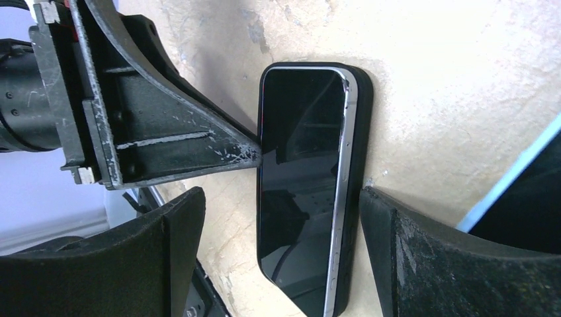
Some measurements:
Euclidean distance, fingertips → the phone in inches? Leave out the unit.
Answer: 2
Would the hand remain short of the black case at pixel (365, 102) following a 1.6in forward move along its axis? (yes/no)
Answer: no
The black case - right of the hand or not? (yes/no)
Answer: yes
